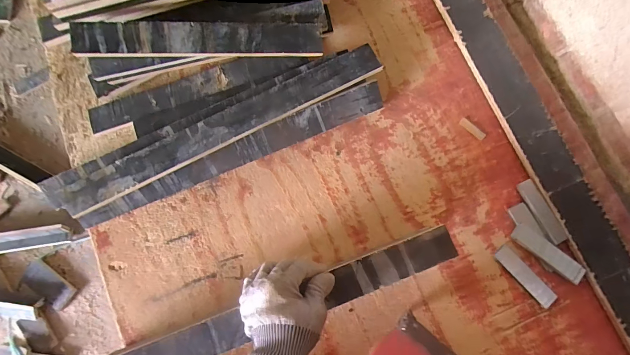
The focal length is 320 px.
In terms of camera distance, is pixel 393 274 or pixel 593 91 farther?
pixel 593 91

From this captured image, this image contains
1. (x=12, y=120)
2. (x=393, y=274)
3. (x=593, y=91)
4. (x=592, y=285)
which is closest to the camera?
(x=393, y=274)

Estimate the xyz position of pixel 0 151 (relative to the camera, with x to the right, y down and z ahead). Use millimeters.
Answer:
(-1237, -103, 1259)

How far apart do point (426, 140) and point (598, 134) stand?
30.2cm

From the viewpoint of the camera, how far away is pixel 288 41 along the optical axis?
1.679 ft

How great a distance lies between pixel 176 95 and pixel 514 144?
566mm

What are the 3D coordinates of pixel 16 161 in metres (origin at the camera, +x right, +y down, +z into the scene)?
(-1.162, -0.063, 1.247)

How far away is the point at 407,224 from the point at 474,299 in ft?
0.48

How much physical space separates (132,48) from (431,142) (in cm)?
49.8

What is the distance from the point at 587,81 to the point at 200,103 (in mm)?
647

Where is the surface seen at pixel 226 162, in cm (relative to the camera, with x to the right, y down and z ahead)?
(-14.1, -2.4, 50.8)

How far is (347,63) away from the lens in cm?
50.0

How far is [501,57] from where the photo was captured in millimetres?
545

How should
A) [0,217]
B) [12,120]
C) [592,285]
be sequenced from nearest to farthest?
1. [592,285]
2. [0,217]
3. [12,120]

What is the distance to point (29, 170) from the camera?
1271 millimetres

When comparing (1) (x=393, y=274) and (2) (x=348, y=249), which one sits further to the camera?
(2) (x=348, y=249)

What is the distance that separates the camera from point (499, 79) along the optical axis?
54.0 centimetres

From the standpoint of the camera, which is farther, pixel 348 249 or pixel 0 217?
pixel 0 217

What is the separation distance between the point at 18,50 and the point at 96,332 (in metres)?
1.23

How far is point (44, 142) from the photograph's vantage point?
1338 millimetres

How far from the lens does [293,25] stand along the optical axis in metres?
0.52

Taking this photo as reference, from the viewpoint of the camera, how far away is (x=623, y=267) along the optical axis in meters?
0.48

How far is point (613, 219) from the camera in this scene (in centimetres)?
50.7
